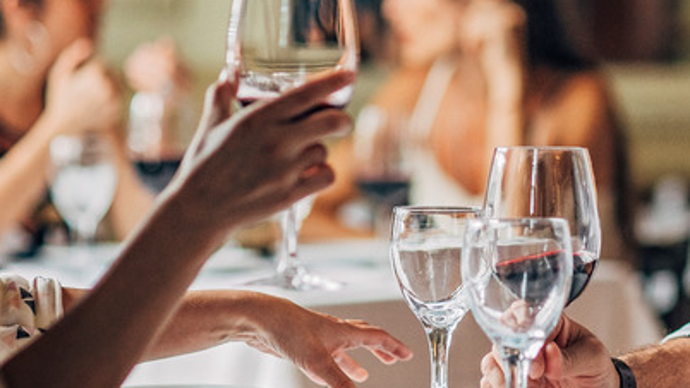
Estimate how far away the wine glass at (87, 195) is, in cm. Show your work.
Opposite edges: (83, 133), (83, 244)
Physical size ≈ 19.2 cm
Apparent size = 244 − 133 = 111 px
Focal length ≈ 1460 px
Distance from the camera = focal length × physical size ÷ apparent size = 1460 × 19.2 ÷ 111 = 252.5 cm
